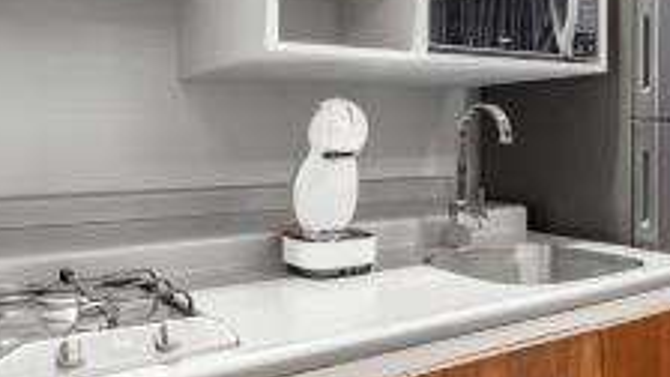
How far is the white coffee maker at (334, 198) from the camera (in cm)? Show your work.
Endpoints: (329, 98), (328, 277)
Physical size ≈ 38.7 cm
Apparent size = √((329 − 328)² + (277 − 98)²) = 179 px
Focal length ≈ 710 px
Depth = focal length × physical size / apparent size = 710 × 38.7 / 179 = 153.5 cm
